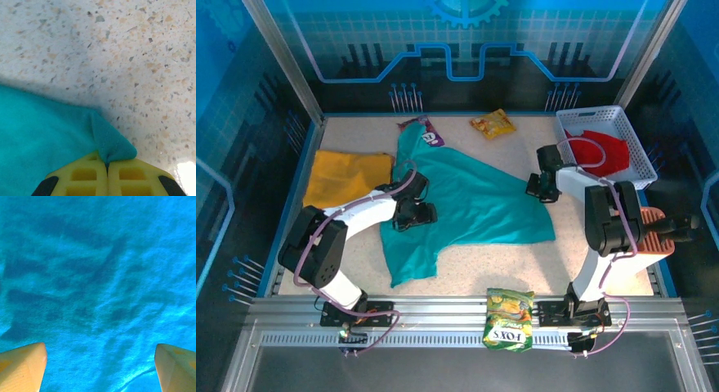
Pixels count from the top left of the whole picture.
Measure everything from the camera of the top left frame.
(1) In the left-right direction, how far is the teal t-shirt at (x=27, y=122) from the fingers?
Solution: 53 mm left
(2) Tell me the distance from the camera to the teal t-shirt at (x=27, y=122).
Solution: 105 mm
